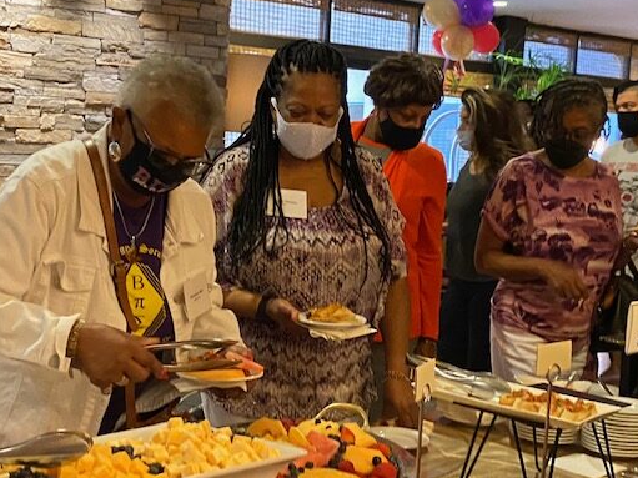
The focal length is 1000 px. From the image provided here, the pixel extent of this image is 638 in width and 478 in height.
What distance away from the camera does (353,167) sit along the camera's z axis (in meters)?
2.12

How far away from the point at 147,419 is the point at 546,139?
4.05 ft

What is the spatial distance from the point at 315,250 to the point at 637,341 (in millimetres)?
643

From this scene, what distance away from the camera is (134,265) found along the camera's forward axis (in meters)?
1.68

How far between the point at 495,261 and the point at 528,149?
1.84m

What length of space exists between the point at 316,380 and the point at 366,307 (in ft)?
0.64

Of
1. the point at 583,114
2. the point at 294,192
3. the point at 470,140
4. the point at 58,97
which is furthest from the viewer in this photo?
the point at 58,97

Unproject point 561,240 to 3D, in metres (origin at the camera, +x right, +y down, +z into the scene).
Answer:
(0.57, 0.00, 2.36)

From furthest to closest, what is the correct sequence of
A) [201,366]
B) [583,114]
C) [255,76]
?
1. [255,76]
2. [583,114]
3. [201,366]

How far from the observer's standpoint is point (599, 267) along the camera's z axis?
2.38 meters

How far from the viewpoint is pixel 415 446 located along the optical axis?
74.5 inches

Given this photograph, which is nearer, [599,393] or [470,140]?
[599,393]

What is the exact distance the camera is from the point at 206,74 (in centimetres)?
166

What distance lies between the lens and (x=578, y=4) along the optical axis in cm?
849

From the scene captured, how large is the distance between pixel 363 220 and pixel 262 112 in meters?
0.31

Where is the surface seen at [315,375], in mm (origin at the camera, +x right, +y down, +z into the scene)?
(-8, 274, 2019)

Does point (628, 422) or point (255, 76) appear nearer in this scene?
point (628, 422)

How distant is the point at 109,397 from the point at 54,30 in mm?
4545

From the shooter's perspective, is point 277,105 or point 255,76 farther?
point 255,76

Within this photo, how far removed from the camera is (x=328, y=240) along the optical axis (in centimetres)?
200

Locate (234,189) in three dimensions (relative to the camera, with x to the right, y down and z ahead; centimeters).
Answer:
(-17, -10, 205)

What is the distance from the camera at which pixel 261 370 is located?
160 centimetres

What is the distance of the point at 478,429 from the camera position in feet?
6.63
